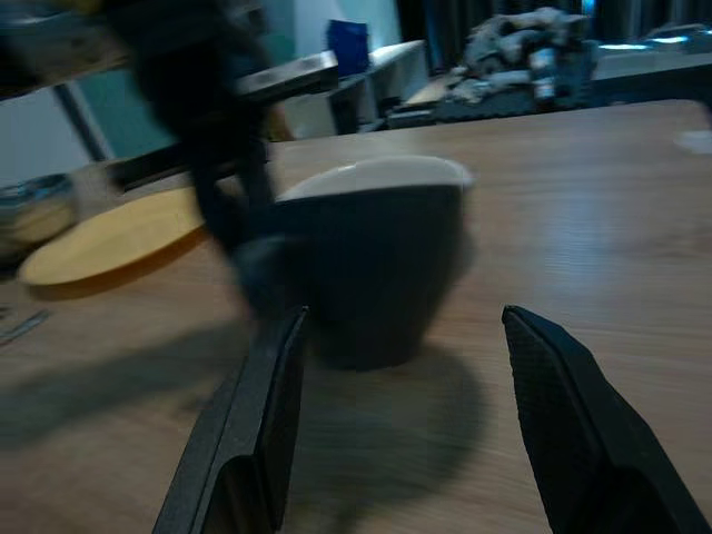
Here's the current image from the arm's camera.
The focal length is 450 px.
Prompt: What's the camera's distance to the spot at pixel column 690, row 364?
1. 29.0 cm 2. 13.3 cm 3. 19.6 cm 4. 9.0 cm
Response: 3

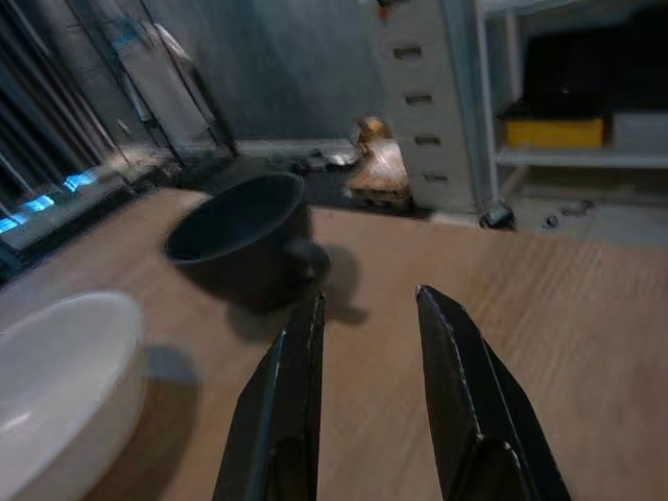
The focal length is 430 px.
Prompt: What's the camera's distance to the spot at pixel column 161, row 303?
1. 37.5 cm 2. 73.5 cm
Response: 1

